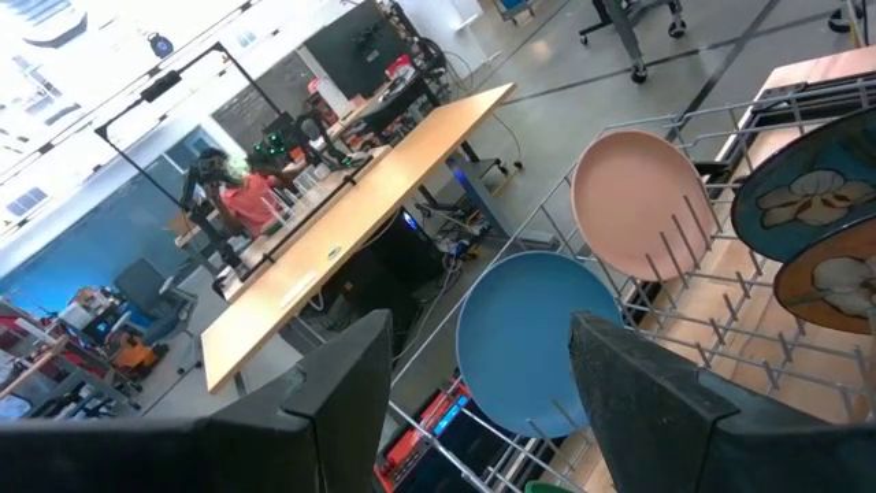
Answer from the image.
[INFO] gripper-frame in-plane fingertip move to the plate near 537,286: 0.09 meters right, then 0.15 meters down
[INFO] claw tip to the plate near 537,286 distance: 0.40 meters
